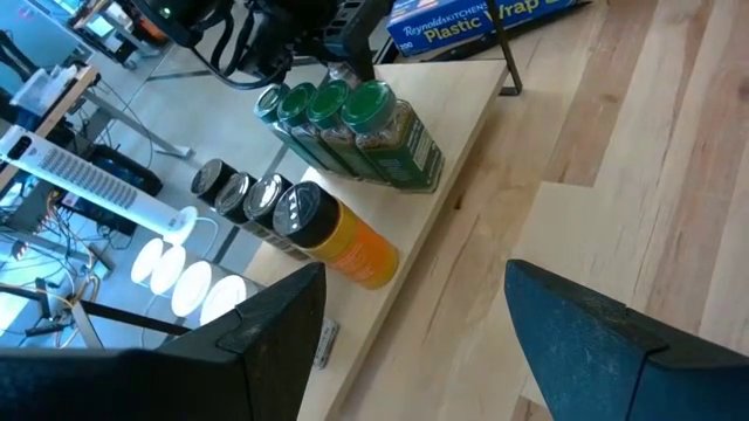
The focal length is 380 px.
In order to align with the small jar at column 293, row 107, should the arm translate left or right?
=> Left, as far as I can tell.
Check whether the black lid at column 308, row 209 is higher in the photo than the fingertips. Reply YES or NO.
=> YES.
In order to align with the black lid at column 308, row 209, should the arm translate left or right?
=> Left, as far as I can tell.
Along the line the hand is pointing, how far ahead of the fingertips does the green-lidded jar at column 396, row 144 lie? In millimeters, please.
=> 203 mm.
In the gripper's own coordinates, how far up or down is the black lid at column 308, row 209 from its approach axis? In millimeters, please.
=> Move the gripper 31 mm down.
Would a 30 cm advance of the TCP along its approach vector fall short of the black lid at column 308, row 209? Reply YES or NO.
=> NO
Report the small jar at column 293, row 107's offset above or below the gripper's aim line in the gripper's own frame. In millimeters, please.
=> Move 29 mm up.
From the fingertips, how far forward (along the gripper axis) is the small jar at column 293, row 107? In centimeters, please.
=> Around 26 cm forward.
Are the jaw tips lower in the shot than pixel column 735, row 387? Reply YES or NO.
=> NO.
